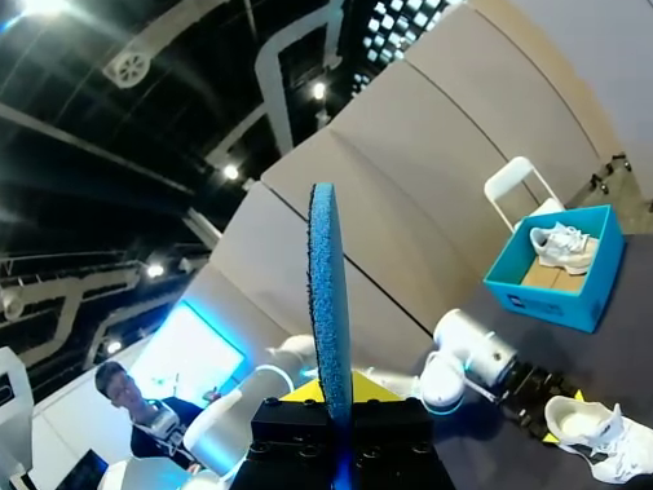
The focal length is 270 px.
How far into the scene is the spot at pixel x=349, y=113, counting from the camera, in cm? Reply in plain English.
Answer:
The spot at pixel x=349, y=113 sits 185.0 cm from the camera.
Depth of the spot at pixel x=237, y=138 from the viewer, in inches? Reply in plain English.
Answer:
The distance from the camera to the spot at pixel x=237, y=138 is 208.0 in.
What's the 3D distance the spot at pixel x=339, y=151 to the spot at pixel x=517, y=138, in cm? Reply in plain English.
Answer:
Measured in 3D, the distance from the spot at pixel x=339, y=151 to the spot at pixel x=517, y=138 is 139.9 cm.
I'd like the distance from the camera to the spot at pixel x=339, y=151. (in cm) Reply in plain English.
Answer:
Measured from the camera, the spot at pixel x=339, y=151 is 186.7 cm away.
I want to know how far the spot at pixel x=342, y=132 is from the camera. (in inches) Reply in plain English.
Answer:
Looking through the camera, the spot at pixel x=342, y=132 is about 74.6 in away.
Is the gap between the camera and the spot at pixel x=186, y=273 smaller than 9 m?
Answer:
Yes
